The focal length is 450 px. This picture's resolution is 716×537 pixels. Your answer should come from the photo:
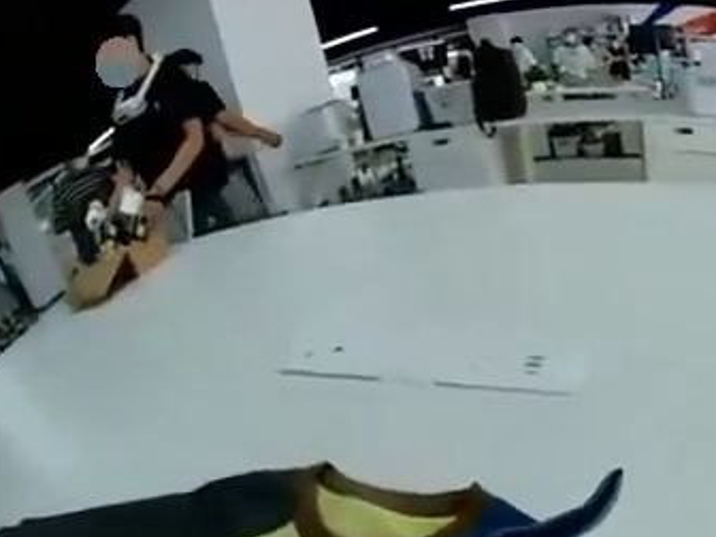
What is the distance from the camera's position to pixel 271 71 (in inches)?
104.63

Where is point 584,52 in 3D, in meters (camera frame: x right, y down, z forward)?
(2.482, -2.765, 4.490)

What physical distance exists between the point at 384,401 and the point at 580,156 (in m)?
4.462

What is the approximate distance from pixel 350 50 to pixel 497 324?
592.2cm

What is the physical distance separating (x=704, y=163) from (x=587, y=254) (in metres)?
1.687

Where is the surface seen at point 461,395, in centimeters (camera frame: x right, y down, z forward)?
(8.3, 10.1, 34.4)

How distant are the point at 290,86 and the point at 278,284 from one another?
2432 millimetres

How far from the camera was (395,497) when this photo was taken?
10.36 inches

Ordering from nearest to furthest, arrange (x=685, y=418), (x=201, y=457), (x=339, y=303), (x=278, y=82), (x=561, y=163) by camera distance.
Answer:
(x=685, y=418), (x=201, y=457), (x=339, y=303), (x=278, y=82), (x=561, y=163)

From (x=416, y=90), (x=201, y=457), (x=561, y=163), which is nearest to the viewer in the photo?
(x=201, y=457)

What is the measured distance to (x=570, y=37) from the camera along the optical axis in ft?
15.355

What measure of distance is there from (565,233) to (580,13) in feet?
19.241

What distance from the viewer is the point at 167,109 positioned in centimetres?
135.8

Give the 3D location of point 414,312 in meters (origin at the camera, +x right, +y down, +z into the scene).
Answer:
(0.063, 0.049, 0.498)

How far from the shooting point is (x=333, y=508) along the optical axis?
269mm

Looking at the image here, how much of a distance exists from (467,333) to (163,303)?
67.2cm

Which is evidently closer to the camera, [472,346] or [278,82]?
[472,346]

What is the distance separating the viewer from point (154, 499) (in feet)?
1.104

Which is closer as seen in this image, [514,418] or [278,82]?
[514,418]

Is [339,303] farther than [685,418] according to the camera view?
Yes

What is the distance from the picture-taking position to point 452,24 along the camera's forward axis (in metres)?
5.471

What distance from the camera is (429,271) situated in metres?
0.590

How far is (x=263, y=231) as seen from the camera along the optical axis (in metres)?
1.136
